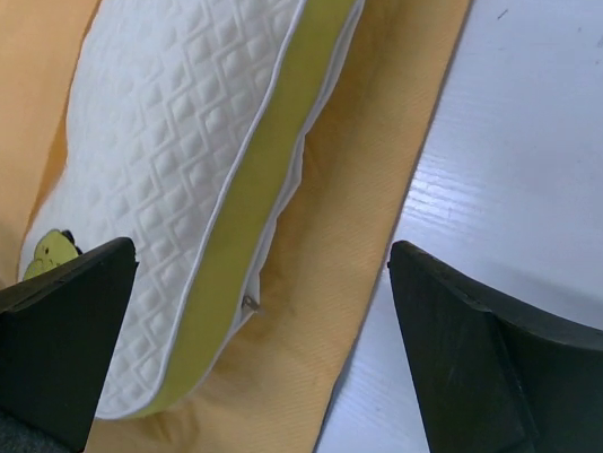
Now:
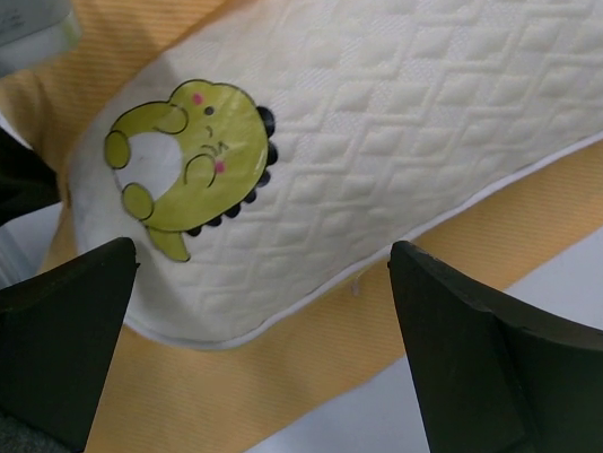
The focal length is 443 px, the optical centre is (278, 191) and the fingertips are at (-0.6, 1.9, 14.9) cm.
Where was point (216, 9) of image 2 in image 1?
[38, 197]
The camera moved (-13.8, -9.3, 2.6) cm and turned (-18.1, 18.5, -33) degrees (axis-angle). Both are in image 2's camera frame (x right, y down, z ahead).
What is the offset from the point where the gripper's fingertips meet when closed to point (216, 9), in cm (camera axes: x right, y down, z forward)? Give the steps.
Same point in image 1: (38, 197)
Lens distortion: small
Without the rotation = (38, 197) rotated by (18.1, -18.5, 33) degrees = (-131, -206)
Shift in x = -131 − 216 = -347 px
Pixels from centre = -131 − 278 = -409 px
Depth = (focal length × move right − pixels from centre × move ahead) / shift = (443 × (-13.8) − (-409) × 2.6) / (-347) = (-6113.4 − (-1063.4)) / (-347) = -5050 / (-347) = 14.6 cm
Right of the camera = (x − centre x) × depth / focal length = (216 − 278) × 14.6 / 443 = -2.0 cm
Down from the camera = (y − centre y) × depth / focal length = (9 − 191) × 14.6 / 443 = -6.0 cm
From the fingertips = (right, down, depth) − fingertips = (-2.0, -6.0, 14.6) − (-0.6, 1.9, 14.9) = (-1.4, -7.9, -0.3) cm
Is that point where the fingertips would close? no
